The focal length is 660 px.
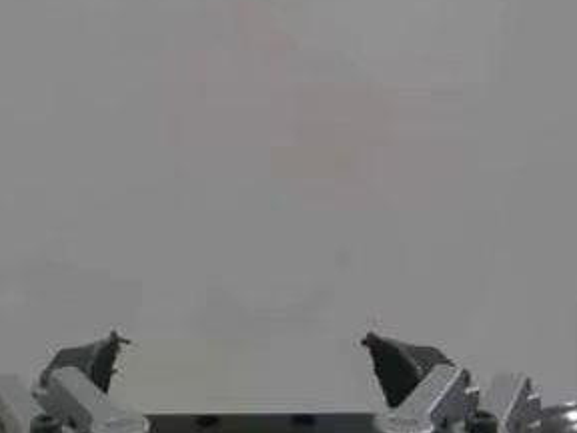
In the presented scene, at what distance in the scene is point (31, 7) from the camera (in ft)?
1.59

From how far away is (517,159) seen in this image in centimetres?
58.4

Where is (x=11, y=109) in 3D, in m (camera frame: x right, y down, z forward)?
(-0.215, -0.083, 0.486)

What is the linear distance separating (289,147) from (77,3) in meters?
0.20

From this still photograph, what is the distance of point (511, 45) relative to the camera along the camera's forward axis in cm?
57.8

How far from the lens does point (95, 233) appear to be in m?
0.51

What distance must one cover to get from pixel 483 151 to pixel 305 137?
0.506 ft

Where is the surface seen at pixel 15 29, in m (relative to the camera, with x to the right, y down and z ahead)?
(-0.211, -0.145, 0.484)

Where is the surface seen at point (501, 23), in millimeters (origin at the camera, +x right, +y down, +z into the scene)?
(178, -163, 575)

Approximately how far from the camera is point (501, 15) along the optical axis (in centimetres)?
57.4

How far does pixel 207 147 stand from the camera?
52.3 centimetres

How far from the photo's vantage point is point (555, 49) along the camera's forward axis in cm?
58.8

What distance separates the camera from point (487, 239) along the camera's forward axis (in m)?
0.58

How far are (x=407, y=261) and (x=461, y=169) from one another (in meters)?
0.09

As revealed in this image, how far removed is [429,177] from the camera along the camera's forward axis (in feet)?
1.86

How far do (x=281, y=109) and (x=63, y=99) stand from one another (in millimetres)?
174

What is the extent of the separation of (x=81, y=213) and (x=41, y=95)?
0.318ft

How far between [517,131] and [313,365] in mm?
262
